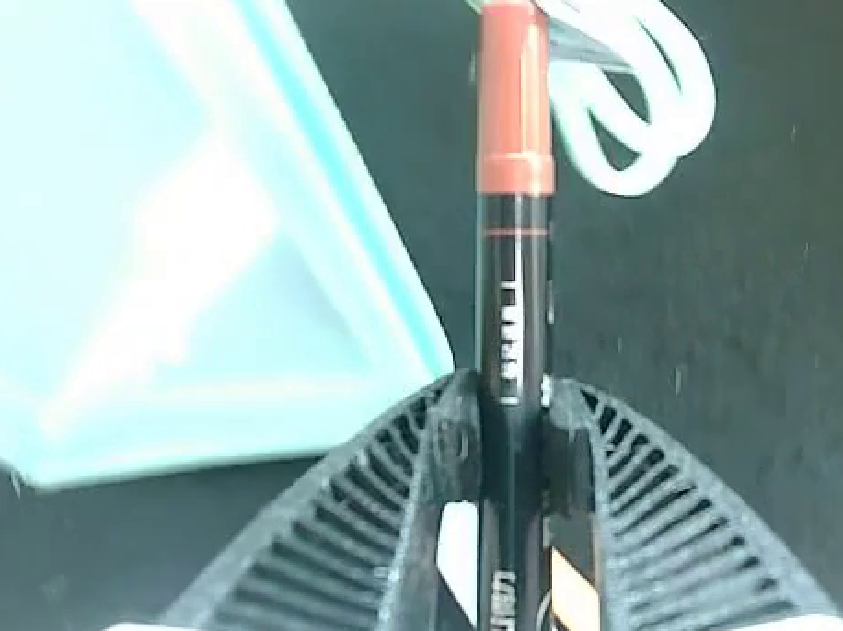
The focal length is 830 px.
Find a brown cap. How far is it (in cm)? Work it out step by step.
Position in the image: (516, 160)
Endpoints: (515, 0), (515, 194)
Size in pixels = 194 - 0 = 194 px
Real size: about 3.2 cm
Depth = focal length * real size / size in pixels = 830 * 3.2 / 194 = 13.7 cm
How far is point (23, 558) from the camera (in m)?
0.25
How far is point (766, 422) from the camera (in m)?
0.27
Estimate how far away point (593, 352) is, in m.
0.28
